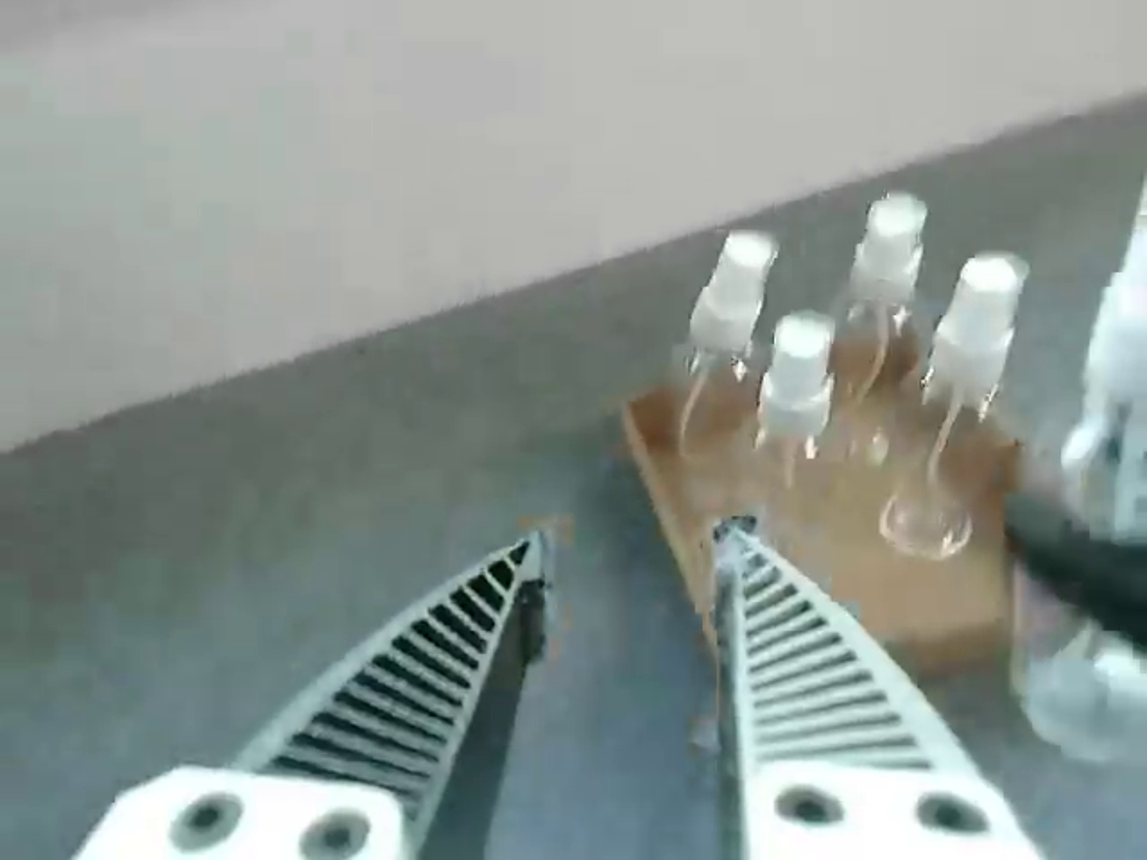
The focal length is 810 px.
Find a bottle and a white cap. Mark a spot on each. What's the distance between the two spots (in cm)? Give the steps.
Bottle: at (925, 518), depth ≈ 35.9 cm
White cap: at (726, 309), depth ≈ 28.5 cm
Offset across the image ≈ 13.1 cm
Depth offset = 35.9 - 28.5 = 7.4 cm
Straight-line distance = sqrt(offset across the image^2 + depth offset^2) = sqrt(13.1^2 + 7.4^2) = 15.0 cm
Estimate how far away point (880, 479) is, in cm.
37.6
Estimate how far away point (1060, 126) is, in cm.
53.9
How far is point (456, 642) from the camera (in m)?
0.105
